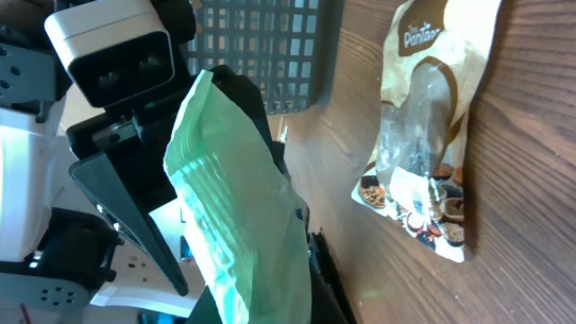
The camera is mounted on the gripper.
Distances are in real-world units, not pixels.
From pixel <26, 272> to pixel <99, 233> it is 7.9 cm.
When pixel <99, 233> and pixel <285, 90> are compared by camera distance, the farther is pixel <285, 90>.
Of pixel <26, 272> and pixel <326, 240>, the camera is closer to pixel <26, 272>.
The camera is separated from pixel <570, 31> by 19.6 cm.
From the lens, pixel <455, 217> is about 26.9 cm away.
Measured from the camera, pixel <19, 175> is 27.6 cm away.
